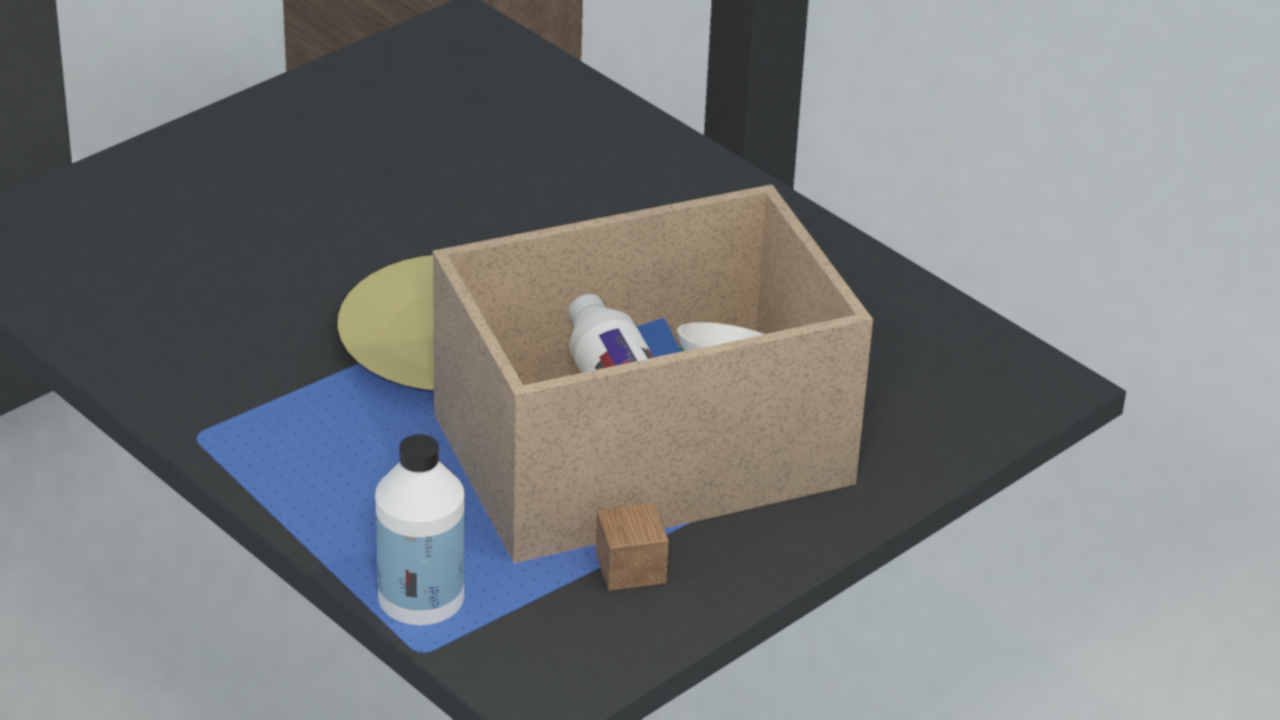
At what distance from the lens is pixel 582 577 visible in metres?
2.342

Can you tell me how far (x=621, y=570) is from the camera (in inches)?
91.25

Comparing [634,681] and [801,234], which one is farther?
[801,234]

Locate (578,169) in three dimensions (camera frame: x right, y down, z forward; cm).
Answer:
(-5.8, -18.0, 280.1)

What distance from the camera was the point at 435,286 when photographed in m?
2.409

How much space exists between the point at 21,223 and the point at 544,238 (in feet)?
1.847

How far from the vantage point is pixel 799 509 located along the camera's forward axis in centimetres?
241.7

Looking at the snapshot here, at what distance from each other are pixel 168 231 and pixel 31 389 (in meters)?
1.223

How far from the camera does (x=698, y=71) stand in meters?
4.574

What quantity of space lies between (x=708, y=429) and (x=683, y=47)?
234.7 centimetres

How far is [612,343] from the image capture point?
2353 mm

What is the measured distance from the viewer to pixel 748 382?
2331mm

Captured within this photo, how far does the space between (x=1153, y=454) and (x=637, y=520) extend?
5.507 feet

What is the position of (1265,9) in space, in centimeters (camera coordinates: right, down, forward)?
(101.2, -56.7, 478.4)

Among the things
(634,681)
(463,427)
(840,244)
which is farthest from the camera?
(840,244)

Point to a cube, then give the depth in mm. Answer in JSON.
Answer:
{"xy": [631, 546], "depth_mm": 2305}

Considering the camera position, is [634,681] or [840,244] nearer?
[634,681]

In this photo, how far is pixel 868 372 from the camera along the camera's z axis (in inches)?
101.04
